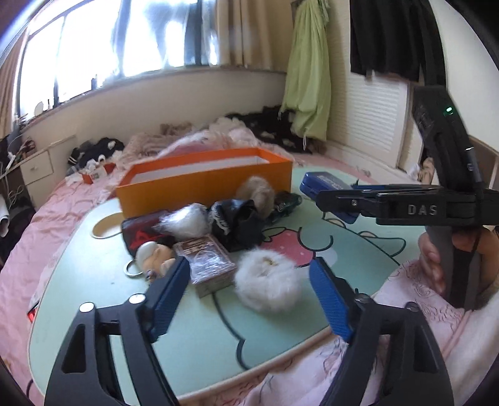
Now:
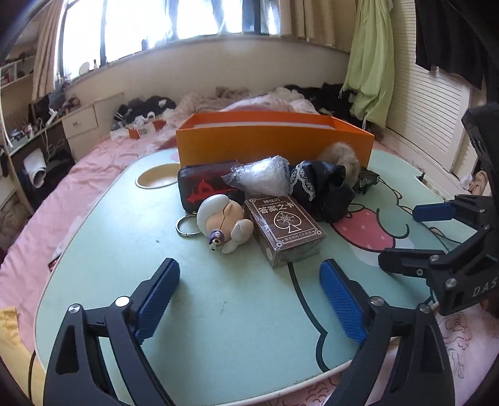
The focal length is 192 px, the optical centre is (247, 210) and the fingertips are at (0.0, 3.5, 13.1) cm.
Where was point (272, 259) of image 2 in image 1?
[196, 290]
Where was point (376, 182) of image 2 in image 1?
[298, 203]
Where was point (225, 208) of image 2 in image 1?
[154, 252]
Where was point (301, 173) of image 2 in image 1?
[215, 213]
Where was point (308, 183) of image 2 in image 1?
[221, 220]
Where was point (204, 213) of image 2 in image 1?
[141, 257]
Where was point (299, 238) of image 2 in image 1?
[214, 271]
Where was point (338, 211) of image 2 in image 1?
[250, 240]
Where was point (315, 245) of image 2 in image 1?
[230, 275]
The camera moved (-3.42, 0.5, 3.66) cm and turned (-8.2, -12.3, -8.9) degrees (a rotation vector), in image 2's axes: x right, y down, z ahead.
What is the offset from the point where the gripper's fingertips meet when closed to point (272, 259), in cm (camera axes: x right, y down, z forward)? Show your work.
In image 1: (196, 290)
Lens distortion: too large to triangulate
Depth ≈ 12.2 cm
Right of the camera = (x - centre x) × depth / focal length = (272 - 247) × 12.2 / 192 = 1.6 cm
Down from the camera = (y - centre y) × depth / focal length = (259 - 210) × 12.2 / 192 = 3.1 cm
Offset = (right, down, depth) - fingertips = (1.6, 3.1, 12.2) - (0.0, 3.5, 13.1) = (1.6, -0.4, -0.9) cm
Between the fingers? yes
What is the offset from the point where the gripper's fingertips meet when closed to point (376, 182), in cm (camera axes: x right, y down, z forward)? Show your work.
In image 1: (298, 203)
Lens distortion: too large to triangulate
Depth ≈ 20.1 cm
Right of the camera ≈ 16.4 cm
Down from the camera ≈ -3.5 cm
Offset = (right, down, depth) - fingertips = (16.4, -3.5, 20.1) - (0.0, 3.5, 13.1) = (16.4, -7.0, 7.0) cm
Between the fingers? no
